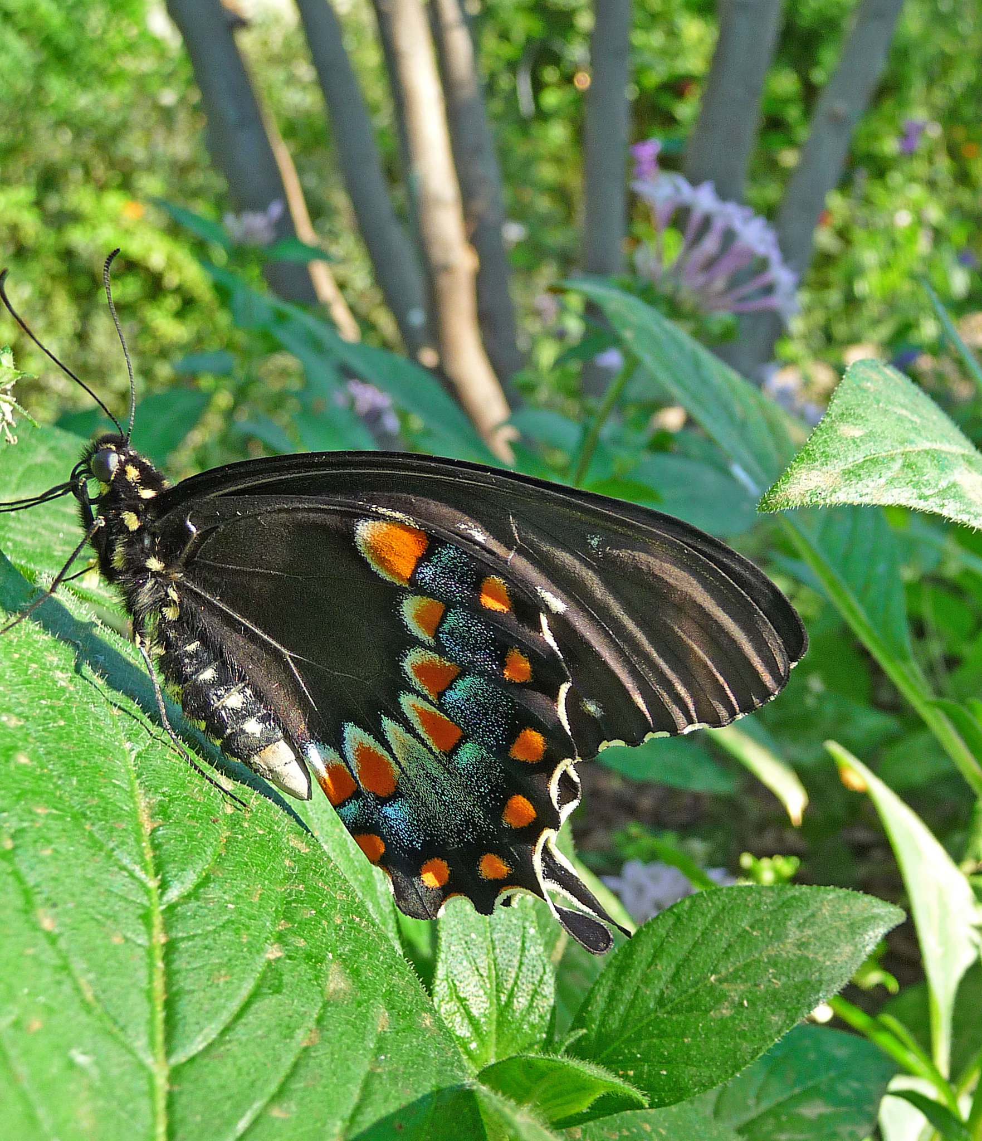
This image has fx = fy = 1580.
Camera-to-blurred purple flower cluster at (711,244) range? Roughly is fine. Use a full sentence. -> The camera is separated from the blurred purple flower cluster at (711,244) by 10 inches.
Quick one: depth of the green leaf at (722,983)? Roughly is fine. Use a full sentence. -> The camera depth at the green leaf at (722,983) is 5 inches.
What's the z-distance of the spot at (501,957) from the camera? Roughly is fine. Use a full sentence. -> The depth of the spot at (501,957) is 5 inches.
